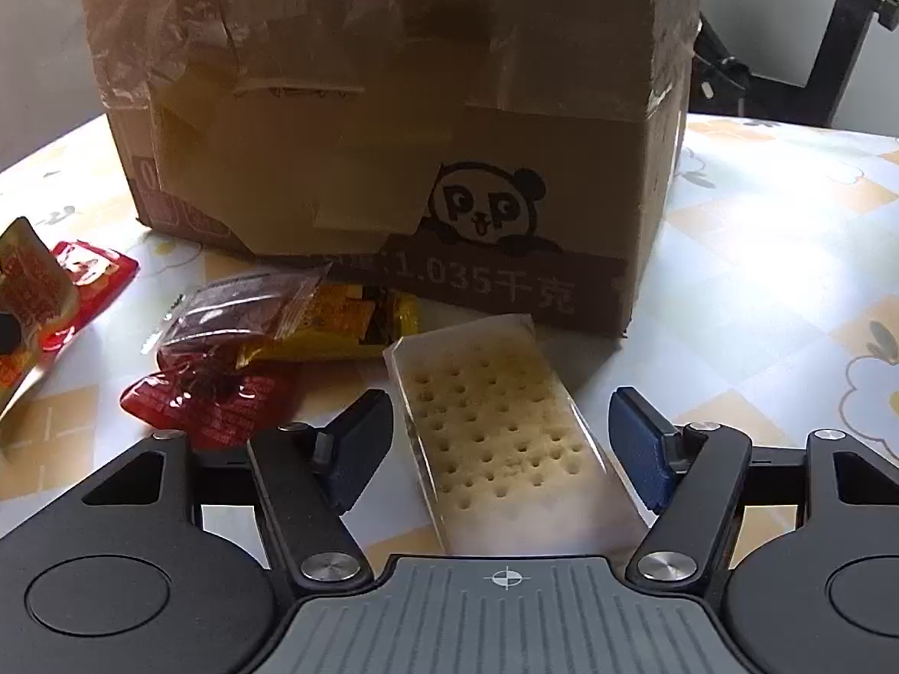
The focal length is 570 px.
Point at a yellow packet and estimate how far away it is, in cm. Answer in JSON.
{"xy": [343, 320], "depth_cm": 20.8}
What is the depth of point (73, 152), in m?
0.458
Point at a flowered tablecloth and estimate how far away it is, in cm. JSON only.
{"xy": [871, 282], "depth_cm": 23.4}
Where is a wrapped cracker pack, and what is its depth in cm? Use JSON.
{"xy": [504, 420], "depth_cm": 13.7}
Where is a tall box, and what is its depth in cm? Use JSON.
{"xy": [389, 22], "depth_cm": 17.1}
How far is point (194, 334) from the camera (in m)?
0.202
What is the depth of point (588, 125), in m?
0.171
